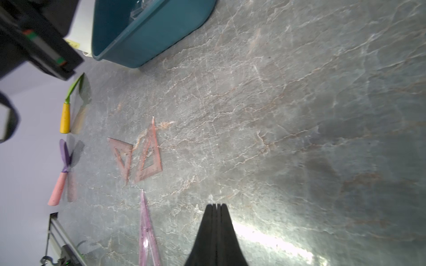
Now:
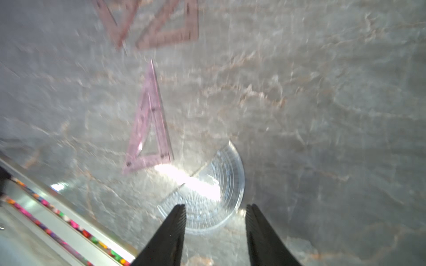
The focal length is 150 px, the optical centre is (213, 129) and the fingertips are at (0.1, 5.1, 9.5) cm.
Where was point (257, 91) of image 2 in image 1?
[202, 210]
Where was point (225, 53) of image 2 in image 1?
[178, 179]
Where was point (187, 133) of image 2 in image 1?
[169, 249]
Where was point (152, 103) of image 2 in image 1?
[146, 224]
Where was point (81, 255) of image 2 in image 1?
out of view
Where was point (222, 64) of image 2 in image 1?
[178, 189]
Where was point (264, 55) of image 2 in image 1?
[200, 178]
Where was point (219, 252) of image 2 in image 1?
out of view
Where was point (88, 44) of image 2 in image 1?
[114, 181]
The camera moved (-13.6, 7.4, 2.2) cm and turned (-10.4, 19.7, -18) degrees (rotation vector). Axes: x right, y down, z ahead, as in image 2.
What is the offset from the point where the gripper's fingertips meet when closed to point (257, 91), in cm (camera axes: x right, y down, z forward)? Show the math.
Same point in image 1: (202, 210)
Lens distortion: small
With the camera's turn undone = (202, 210) rotated by (10.4, -19.7, 18) degrees = (128, 169)
Disparity in x = 128 - 257 = -129 px
Pixels from centre = 128 - 213 = -85 px
Depth = (focal length · move right - pixels from centre · move ahead) / disparity = (150 · (-13.6) - (-85) · 2.2) / (-129) = (-2040 - (-187)) / (-129) = -1853 / (-129) = 14.4 cm
Right of the camera ≈ 4.2 cm
Down from the camera ≈ -3.4 cm
Offset = (right, down, depth) - fingertips = (4.2, -3.4, 14.4) - (0.1, 5.1, 9.5) = (4.1, -8.5, 4.9) cm
Between the fingers? no
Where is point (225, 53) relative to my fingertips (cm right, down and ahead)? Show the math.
Same point in image 1: (178, 179)
Lens distortion: small
With the camera's turn undone = (178, 179) rotated by (10.4, -19.7, 18) degrees = (108, 133)
Disparity in x = 108 - 225 = -117 px
Pixels from centre = 108 - 213 = -105 px
Depth = (focal length · move right - pixels from centre · move ahead) / disparity = (150 · (-13.6) - (-105) · 2.2) / (-117) = (-2040 - (-231)) / (-117) = -1809 / (-117) = 15.5 cm
Right of the camera ≈ 1.2 cm
Down from the camera ≈ -7.4 cm
Offset = (right, down, depth) - fingertips = (1.2, -7.4, 15.5) - (0.1, 5.1, 9.5) = (1.1, -12.5, 6.0) cm
Between the fingers? no
